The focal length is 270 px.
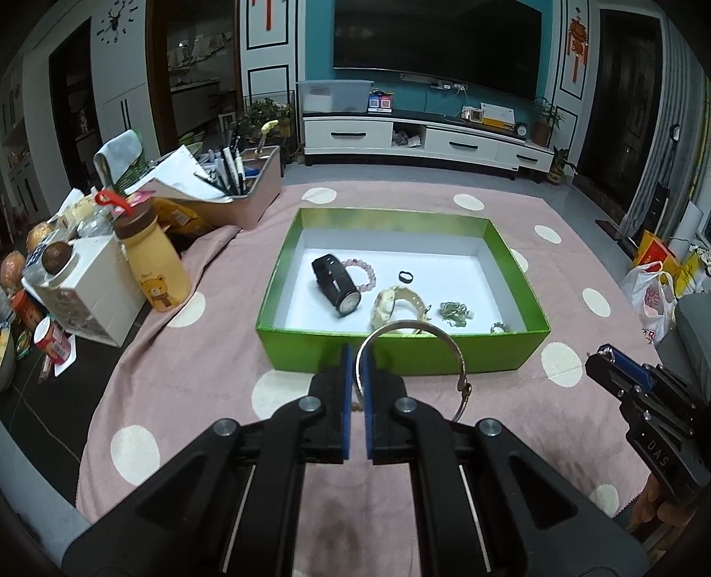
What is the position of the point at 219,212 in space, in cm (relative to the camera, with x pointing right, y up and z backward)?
(-23.0, 11.6, -41.1)

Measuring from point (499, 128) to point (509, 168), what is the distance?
367mm

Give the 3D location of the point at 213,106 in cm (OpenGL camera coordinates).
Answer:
(-194.9, 238.8, -279.3)

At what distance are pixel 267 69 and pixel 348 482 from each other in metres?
2.287

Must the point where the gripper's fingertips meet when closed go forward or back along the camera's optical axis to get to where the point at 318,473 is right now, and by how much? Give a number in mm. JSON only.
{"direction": "forward", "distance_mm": 61}

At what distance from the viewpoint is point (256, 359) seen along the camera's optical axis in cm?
27.3

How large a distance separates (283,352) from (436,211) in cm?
40.8

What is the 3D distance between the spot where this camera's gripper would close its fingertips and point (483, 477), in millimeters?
87

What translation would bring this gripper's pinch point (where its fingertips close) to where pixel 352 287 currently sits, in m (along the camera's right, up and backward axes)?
(-0.004, 0.028, -0.169)

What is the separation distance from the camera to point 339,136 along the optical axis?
1669mm

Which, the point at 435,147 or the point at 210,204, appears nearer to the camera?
the point at 210,204

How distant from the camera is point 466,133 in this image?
1.646 m

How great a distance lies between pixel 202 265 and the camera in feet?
1.182

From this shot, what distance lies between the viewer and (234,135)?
1.428 feet

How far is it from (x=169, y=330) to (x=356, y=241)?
0.289 metres

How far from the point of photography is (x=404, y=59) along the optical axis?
4.837ft

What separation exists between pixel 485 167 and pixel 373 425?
2279mm

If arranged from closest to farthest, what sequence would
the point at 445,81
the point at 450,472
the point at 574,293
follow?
the point at 450,472
the point at 574,293
the point at 445,81

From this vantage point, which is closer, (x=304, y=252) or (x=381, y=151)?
(x=304, y=252)

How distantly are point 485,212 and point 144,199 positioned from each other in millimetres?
627

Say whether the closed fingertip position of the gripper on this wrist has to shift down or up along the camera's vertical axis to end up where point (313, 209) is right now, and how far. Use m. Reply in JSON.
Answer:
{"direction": "up", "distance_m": 0.133}

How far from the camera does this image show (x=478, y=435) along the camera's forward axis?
2.50 inches

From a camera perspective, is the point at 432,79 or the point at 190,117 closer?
the point at 432,79

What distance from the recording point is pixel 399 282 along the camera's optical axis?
1.185 feet

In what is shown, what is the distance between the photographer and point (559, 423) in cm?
20.8

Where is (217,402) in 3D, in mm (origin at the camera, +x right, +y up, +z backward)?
(-140, -123, -231)

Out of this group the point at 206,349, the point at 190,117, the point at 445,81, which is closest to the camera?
the point at 206,349
